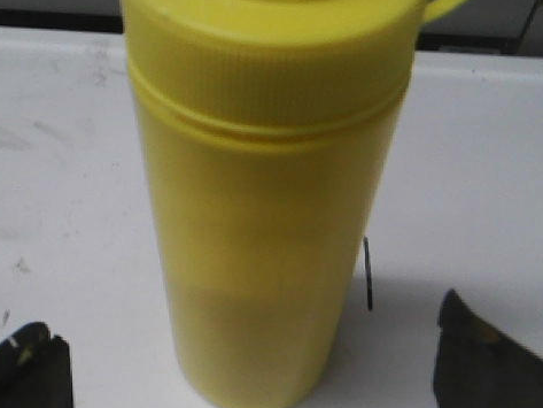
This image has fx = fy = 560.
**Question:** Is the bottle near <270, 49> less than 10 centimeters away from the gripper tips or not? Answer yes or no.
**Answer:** Yes

